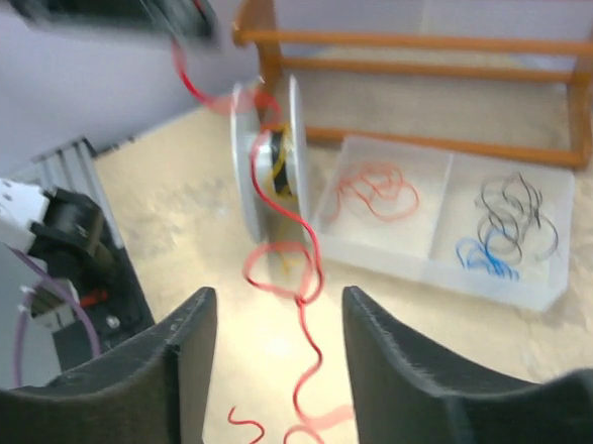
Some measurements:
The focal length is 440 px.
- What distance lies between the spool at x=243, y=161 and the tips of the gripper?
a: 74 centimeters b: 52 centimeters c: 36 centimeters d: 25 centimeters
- c
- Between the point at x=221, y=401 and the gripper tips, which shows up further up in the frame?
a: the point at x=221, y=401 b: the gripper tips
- b
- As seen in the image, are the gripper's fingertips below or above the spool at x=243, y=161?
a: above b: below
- b
